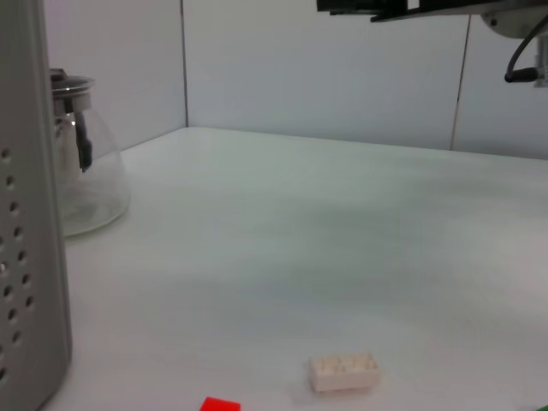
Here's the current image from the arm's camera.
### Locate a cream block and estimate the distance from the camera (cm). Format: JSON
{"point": [343, 374], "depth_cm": 25.0}

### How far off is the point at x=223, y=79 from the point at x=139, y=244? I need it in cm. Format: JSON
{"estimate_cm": 42.6}

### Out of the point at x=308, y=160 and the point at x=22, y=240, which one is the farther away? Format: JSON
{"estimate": "point at x=308, y=160"}

